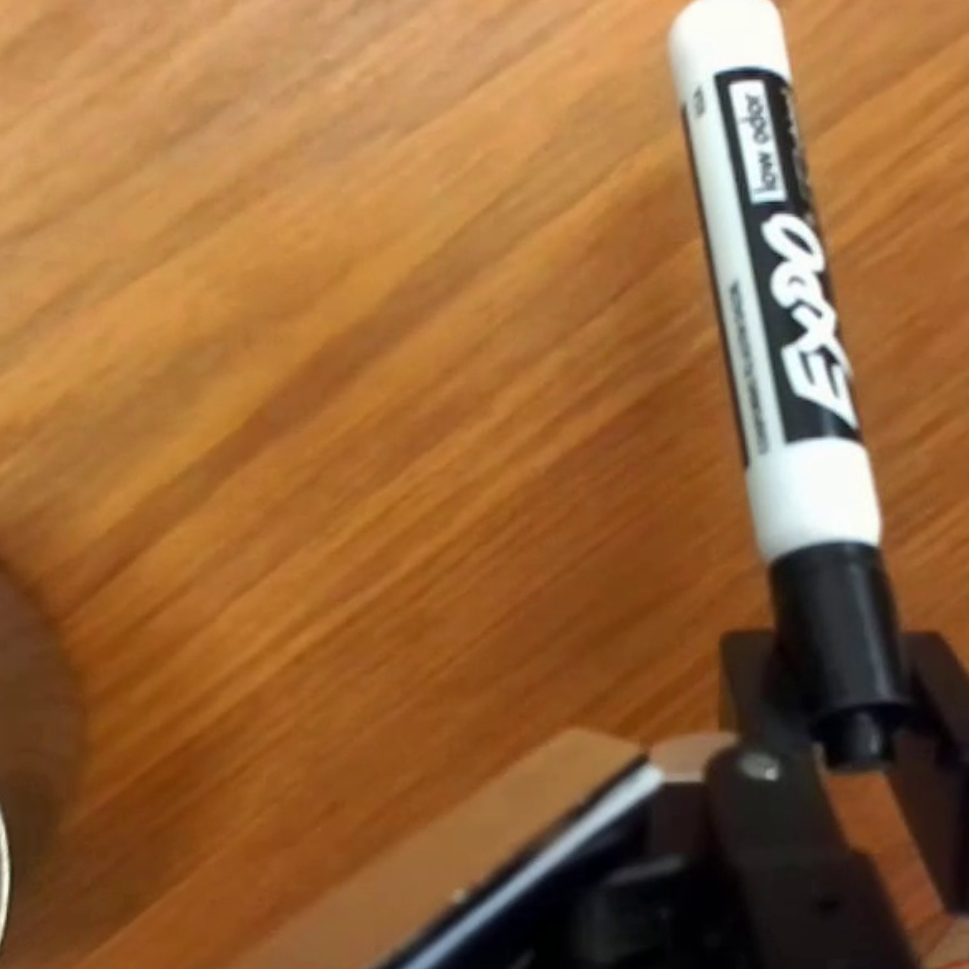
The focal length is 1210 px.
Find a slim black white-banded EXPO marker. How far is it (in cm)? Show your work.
Location: (790, 370)
Edges: (730, 390), (851, 367)
Size in the image = √((851 − 730)² + (390 − 367)²) = 123 px
True size ≈ 1.8 cm
Depth = focal length × true size ÷ size in the image = 1210 × 1.8 ÷ 123 = 17.7 cm
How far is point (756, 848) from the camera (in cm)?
10.7
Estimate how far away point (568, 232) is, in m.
0.260
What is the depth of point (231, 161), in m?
0.244
